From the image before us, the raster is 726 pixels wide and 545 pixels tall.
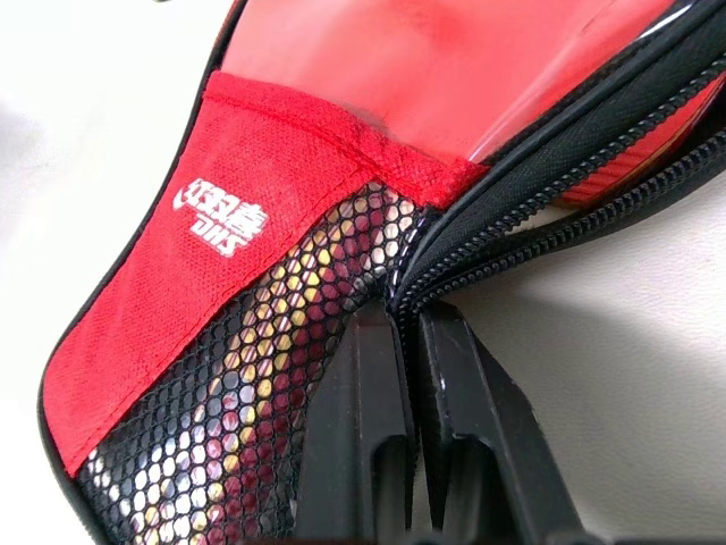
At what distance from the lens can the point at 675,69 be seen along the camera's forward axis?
0.215ft

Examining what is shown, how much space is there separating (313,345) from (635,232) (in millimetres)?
70

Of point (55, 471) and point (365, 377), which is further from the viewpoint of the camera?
point (55, 471)

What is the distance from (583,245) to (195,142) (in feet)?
0.34

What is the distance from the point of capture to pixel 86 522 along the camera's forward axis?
10.0 cm

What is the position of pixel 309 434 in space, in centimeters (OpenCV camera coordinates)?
(-0.7, 2.3, 6.3)

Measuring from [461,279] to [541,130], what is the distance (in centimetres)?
3.0

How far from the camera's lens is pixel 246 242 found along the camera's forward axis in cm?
10.4

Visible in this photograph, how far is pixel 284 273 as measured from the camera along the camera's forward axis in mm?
98

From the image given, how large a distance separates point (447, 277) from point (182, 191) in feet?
0.26

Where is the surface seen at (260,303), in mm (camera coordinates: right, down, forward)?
(-21, 7, 98)

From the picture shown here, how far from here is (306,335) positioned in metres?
0.09

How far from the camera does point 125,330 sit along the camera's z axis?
0.12m

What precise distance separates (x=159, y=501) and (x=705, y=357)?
0.371 feet

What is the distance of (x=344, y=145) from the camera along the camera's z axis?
9.9 centimetres

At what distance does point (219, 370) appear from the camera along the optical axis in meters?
0.10

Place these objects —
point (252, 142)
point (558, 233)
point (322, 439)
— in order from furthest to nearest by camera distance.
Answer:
point (252, 142)
point (558, 233)
point (322, 439)

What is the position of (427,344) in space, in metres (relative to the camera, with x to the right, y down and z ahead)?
(0.012, 0.012, 0.075)

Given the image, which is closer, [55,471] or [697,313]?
[697,313]

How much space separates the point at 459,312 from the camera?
0.08 meters

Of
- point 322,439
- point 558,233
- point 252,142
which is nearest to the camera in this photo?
point 322,439

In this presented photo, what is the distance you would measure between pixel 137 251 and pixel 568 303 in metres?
0.11
